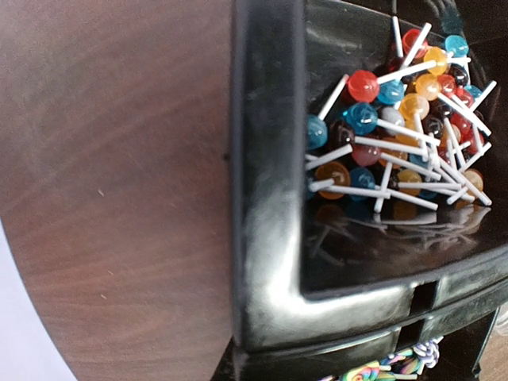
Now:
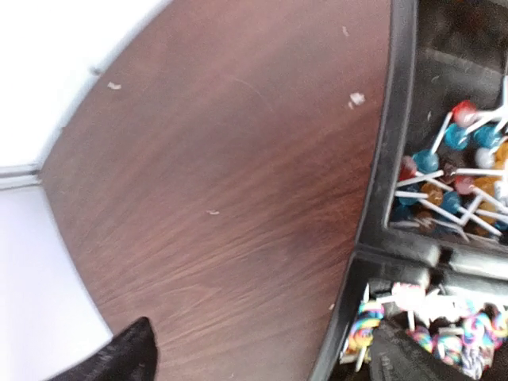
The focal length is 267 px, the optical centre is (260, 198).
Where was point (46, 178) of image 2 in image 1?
out of view
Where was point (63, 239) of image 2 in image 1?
out of view
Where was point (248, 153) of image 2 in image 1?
out of view
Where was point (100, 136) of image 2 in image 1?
out of view
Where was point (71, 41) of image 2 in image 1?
out of view
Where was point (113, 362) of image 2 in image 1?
on the gripper
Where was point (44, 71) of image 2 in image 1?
out of view
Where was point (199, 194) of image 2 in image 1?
out of view
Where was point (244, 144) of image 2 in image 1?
out of view
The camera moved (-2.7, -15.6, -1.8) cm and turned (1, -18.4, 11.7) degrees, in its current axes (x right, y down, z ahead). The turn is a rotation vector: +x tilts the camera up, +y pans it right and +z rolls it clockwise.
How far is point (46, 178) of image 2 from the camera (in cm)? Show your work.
In image 1: out of view, so can't triangulate
Estimated depth ≈ 28.6 cm
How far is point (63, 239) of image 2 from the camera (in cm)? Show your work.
In image 1: out of view, so can't triangulate
Estimated depth ≈ 28.6 cm
